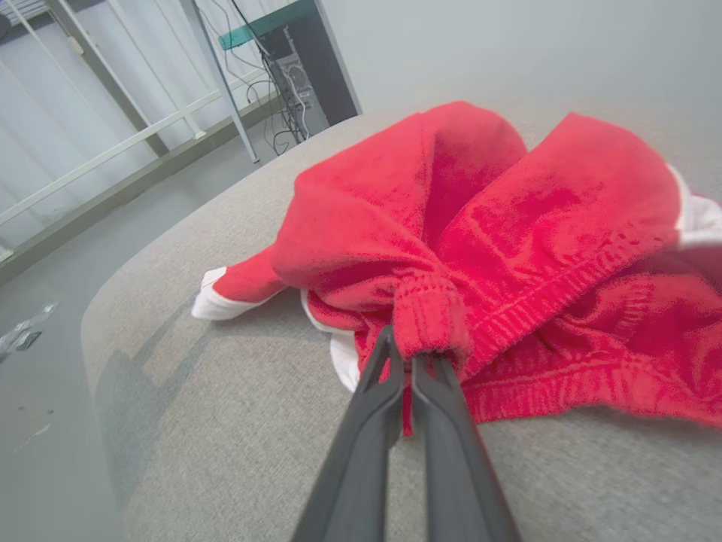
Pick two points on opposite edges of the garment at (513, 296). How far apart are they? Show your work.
True span ≈ 10.6 cm
Endpoints: (501, 418), (528, 152)
Span in pixels = √((528 − 501)² + (418 − 152)²) = 267 px
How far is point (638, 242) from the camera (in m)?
0.12
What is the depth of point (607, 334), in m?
0.13
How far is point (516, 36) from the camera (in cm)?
56.4
